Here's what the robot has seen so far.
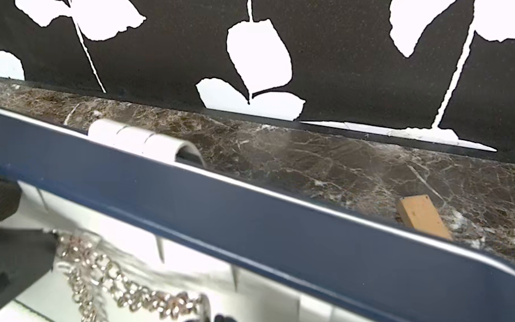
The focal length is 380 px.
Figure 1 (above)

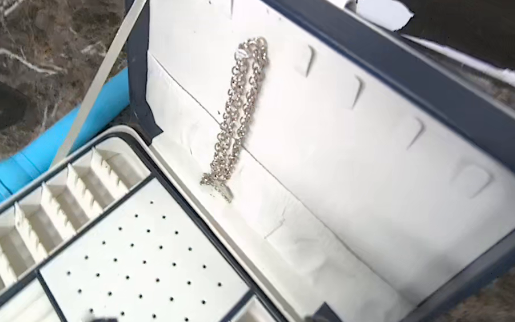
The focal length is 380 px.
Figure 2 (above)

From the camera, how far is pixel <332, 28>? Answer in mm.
~161 mm.
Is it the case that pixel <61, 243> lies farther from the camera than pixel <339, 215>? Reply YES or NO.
YES.
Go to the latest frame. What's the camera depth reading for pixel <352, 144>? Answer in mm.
~180 mm.
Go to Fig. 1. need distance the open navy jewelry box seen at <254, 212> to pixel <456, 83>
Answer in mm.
~337 mm.
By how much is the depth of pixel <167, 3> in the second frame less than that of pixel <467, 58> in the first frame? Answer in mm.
134 mm.
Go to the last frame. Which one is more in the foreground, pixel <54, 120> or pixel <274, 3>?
Pixel <274, 3>.
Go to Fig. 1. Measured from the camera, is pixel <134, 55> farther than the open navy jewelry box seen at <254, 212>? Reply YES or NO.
YES.
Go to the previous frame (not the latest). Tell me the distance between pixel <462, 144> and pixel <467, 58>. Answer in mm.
~93 mm.
